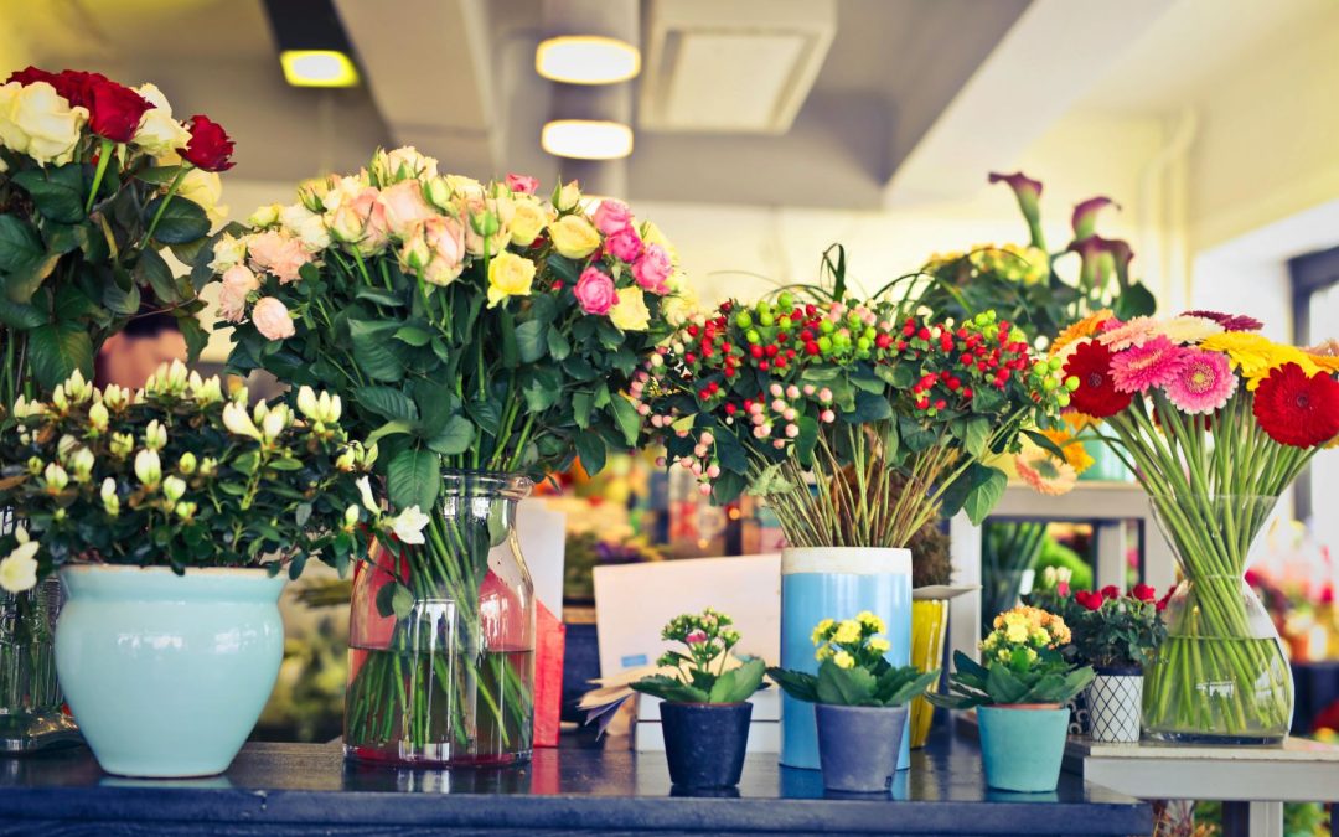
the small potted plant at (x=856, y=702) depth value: 1.93 m
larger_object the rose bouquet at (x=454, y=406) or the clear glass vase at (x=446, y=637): the rose bouquet
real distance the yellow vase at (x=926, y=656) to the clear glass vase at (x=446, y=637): 0.55 m
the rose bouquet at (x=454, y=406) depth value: 2.03 m
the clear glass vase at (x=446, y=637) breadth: 0.18 m
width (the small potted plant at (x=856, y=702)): 0.14 m
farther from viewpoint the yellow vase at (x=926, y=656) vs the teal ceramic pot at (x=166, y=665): the yellow vase
